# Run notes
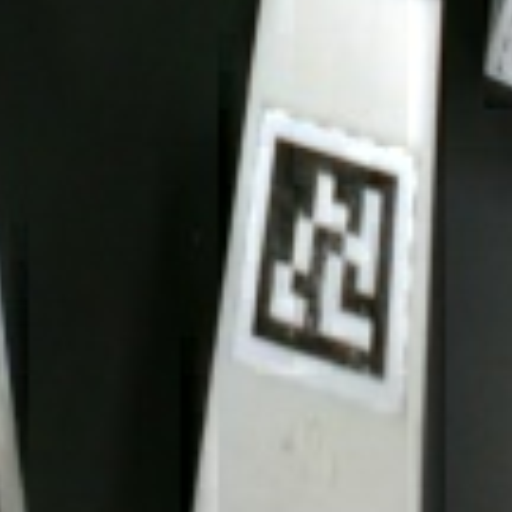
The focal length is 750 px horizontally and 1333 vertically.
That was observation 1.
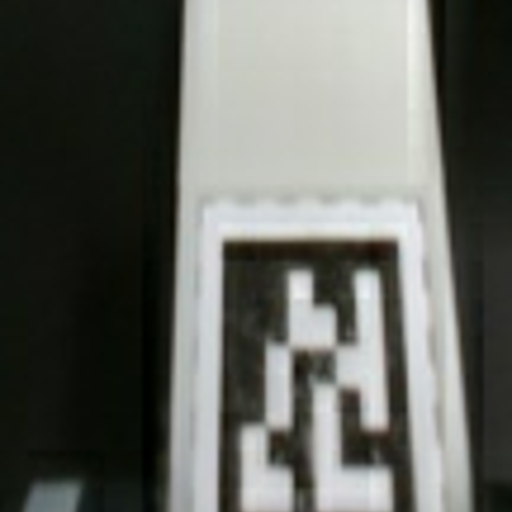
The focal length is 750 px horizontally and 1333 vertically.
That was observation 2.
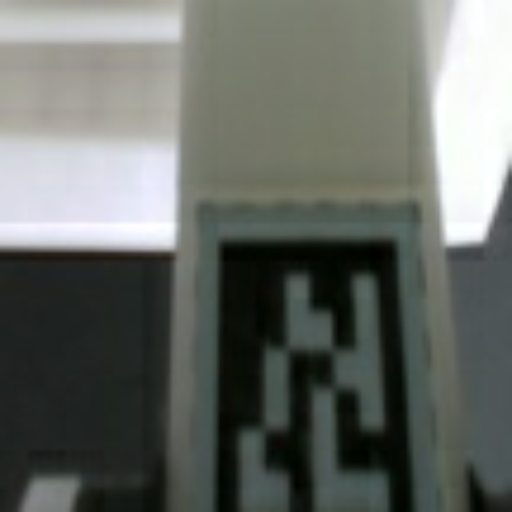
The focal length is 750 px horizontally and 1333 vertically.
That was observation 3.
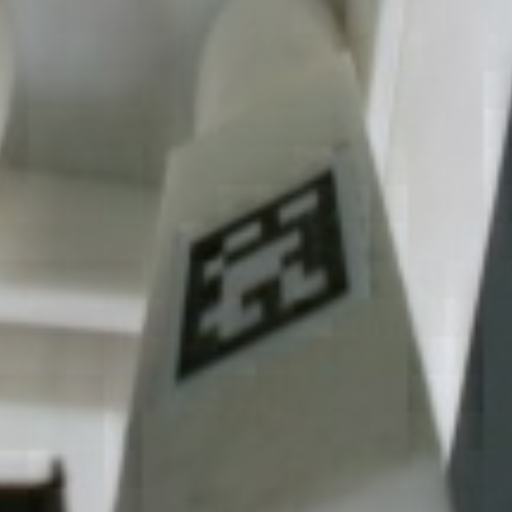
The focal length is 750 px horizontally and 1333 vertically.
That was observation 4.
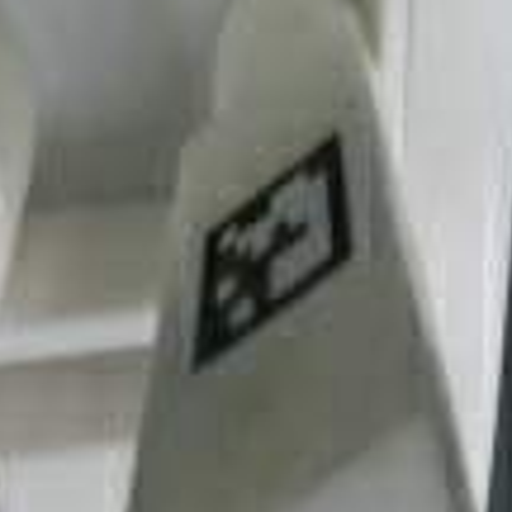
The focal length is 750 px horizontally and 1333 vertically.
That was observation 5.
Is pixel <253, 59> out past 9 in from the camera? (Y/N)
N
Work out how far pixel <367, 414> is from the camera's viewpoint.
2.9 in
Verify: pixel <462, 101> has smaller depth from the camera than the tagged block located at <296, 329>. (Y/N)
N
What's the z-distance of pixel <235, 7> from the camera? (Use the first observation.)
6.4 in
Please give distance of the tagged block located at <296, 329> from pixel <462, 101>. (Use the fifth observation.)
2.3 in
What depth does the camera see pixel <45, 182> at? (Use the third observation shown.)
6.2 in
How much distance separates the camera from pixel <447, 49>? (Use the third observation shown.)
5.7 in
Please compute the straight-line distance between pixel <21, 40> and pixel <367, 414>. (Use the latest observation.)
4.1 in
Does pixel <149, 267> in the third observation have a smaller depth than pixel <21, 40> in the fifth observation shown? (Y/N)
N
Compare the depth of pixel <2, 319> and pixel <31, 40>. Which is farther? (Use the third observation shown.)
pixel <2, 319>
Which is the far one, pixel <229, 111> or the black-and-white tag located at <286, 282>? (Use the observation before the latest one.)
pixel <229, 111>
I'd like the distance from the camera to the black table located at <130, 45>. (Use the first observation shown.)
6.2 in
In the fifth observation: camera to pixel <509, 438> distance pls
7.5 in
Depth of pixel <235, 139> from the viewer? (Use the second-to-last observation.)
4.7 in
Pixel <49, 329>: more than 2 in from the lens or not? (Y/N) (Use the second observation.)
Y
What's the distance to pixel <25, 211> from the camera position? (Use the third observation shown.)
6.3 in
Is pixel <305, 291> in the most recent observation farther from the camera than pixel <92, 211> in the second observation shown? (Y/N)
N
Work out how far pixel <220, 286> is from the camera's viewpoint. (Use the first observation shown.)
5.7 in
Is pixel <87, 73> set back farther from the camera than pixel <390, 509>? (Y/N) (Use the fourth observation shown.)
Y
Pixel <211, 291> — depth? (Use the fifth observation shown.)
3.9 in
